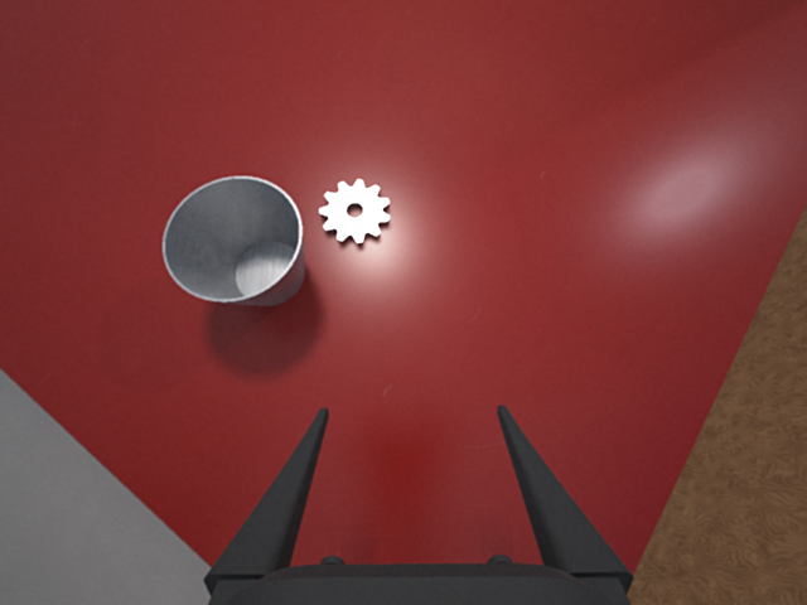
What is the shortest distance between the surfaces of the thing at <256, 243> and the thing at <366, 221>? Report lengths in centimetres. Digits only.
2.4
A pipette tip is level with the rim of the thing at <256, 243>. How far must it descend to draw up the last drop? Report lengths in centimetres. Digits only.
5.9
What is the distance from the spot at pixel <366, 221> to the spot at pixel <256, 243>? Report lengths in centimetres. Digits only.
8.4
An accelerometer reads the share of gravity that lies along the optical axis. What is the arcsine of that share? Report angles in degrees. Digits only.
74
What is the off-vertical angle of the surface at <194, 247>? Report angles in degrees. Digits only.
13
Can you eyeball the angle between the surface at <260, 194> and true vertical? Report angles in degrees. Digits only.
12
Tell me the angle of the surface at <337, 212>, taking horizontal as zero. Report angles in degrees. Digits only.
0
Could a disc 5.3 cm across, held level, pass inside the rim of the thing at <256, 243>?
Yes
